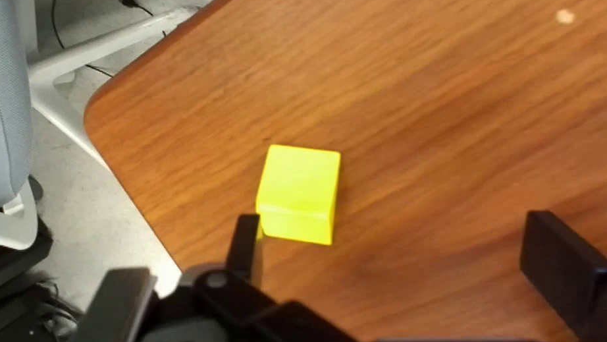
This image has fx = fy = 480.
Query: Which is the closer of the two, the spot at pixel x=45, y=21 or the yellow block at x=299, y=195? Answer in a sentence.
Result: Of the spot at pixel x=45, y=21 and the yellow block at x=299, y=195, the camera is closer to the yellow block at x=299, y=195.
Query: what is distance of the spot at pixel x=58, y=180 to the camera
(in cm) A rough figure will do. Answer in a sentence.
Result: Along the camera's viewing axis, the spot at pixel x=58, y=180 is 111 cm out.
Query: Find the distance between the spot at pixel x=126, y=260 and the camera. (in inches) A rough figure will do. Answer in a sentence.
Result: Measured from the camera, the spot at pixel x=126, y=260 is 44 in away.
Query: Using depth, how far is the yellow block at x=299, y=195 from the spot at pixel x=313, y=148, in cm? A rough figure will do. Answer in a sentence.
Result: A straight line from the yellow block at x=299, y=195 to the spot at pixel x=313, y=148 would be 2 cm long.
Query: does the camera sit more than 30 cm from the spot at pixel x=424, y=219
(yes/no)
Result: no
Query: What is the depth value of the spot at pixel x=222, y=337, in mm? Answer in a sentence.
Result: Measured from the camera, the spot at pixel x=222, y=337 is 108 mm away.
